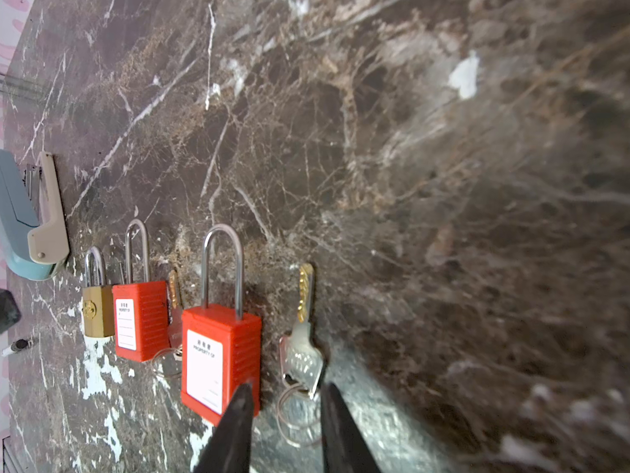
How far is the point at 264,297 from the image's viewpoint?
13.6cm

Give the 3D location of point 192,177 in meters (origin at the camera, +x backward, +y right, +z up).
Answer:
(-0.167, -0.076, 0.034)

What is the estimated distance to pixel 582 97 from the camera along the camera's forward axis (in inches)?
3.08

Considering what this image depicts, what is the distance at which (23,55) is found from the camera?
427 millimetres

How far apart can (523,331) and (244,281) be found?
11.0cm

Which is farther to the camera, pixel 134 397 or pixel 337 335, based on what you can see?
pixel 134 397

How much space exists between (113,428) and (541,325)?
31.2 cm

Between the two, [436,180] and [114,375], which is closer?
[436,180]

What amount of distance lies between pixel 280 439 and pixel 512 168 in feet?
0.44

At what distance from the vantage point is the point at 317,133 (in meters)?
0.12

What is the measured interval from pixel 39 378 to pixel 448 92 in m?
0.57

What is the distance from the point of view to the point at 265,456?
0.445 feet

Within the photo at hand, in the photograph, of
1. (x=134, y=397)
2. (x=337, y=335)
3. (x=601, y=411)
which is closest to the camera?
(x=601, y=411)

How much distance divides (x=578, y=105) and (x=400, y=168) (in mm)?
44

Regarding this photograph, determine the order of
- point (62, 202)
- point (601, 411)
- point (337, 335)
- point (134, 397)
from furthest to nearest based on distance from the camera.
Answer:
point (62, 202) → point (134, 397) → point (337, 335) → point (601, 411)

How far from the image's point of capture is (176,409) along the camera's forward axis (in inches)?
6.98

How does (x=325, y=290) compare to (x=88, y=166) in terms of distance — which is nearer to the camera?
(x=325, y=290)

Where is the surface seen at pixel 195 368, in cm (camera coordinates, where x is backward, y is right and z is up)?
(-13.3, -5.9, -6.0)

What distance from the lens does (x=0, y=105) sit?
57.5 centimetres

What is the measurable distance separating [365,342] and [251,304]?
0.06 meters

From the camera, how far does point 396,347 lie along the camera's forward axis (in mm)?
102

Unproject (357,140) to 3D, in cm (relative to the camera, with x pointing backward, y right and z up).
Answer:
(-11.0, 1.5, 3.4)

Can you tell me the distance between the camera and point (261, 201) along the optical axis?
0.446ft
